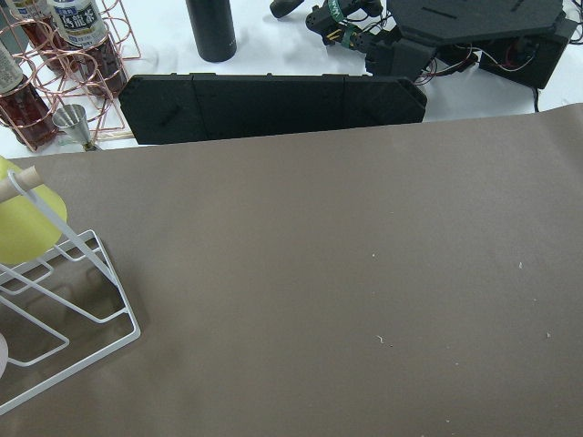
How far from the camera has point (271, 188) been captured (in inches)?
19.03

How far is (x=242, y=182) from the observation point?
48.8 centimetres

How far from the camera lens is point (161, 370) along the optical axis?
38.3 cm

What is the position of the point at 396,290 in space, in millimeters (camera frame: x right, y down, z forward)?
(103, 69, 415)

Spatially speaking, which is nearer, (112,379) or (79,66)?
(112,379)

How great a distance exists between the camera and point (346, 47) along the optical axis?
75.8cm

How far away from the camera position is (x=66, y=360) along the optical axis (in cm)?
38.8

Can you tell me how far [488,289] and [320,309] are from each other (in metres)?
0.166

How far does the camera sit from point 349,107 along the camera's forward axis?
1.749ft

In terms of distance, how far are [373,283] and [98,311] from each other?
10.62 inches

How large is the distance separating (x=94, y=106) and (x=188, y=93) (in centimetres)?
23.7

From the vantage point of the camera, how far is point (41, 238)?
352 millimetres

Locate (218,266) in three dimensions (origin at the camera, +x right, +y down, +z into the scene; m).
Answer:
(-0.076, 0.047, 0.434)

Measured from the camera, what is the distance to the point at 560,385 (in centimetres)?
36.6

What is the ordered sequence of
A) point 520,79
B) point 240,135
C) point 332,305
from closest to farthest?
1. point 332,305
2. point 240,135
3. point 520,79

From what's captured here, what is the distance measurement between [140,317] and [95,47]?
16.73 inches

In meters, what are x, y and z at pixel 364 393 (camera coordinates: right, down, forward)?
(0.063, 0.150, 0.368)

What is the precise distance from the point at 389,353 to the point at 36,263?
36.3cm

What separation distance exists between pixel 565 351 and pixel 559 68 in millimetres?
558

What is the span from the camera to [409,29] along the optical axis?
0.588 metres

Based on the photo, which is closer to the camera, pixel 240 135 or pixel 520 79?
pixel 240 135

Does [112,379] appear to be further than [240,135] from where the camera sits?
No

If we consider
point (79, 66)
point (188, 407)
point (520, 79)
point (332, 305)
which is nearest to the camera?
point (188, 407)
